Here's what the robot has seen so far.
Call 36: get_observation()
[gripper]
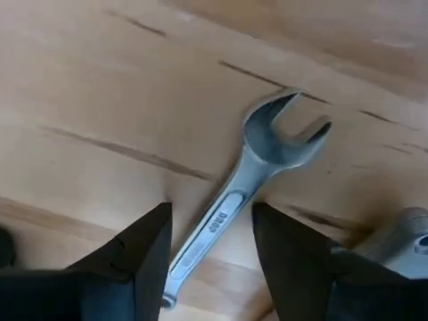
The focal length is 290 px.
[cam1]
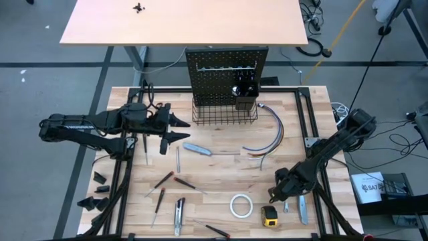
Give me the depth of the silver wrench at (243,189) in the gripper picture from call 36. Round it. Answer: Roughly 0.09 meters from the viewpoint.
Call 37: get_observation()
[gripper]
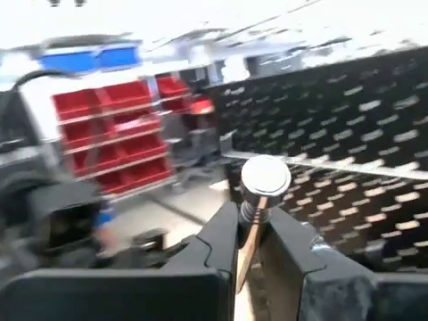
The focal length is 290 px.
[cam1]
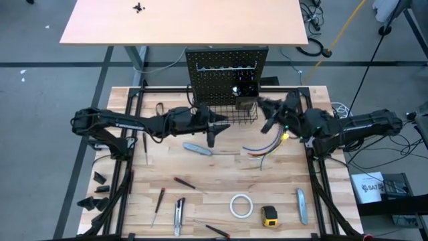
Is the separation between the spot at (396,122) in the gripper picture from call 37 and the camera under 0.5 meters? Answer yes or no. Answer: yes
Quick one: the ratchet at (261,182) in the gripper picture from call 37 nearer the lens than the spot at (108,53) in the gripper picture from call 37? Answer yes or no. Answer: yes
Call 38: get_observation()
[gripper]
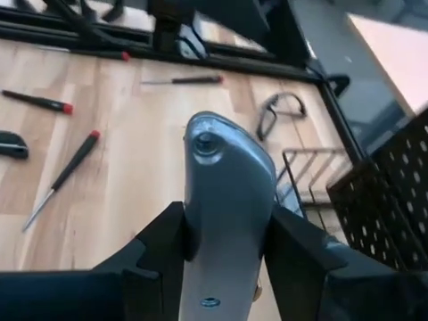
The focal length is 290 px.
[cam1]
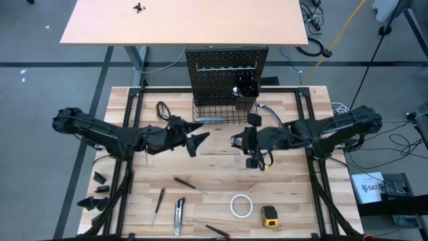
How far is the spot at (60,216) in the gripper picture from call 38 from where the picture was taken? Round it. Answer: About 0.35 meters from the camera.
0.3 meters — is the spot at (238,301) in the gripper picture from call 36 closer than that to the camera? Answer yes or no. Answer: yes
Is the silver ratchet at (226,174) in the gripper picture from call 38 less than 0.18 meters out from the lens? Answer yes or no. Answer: yes
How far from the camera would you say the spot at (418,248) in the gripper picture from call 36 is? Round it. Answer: Roughly 0.10 meters from the viewpoint.
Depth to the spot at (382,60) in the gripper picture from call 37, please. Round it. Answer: The camera is 0.21 meters from the spot at (382,60) in the gripper picture from call 37.
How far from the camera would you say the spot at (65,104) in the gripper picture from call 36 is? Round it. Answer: That's 0.08 meters.
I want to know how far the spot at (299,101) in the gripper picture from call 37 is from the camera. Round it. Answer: Somewhere near 0.28 meters.
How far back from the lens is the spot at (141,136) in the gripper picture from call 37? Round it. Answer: Looks like 3.62 meters.
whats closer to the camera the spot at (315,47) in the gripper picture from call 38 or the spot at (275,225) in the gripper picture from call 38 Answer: Looks like the spot at (275,225) in the gripper picture from call 38.
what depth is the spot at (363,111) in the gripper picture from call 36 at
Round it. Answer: The camera is 0.08 meters from the spot at (363,111) in the gripper picture from call 36.
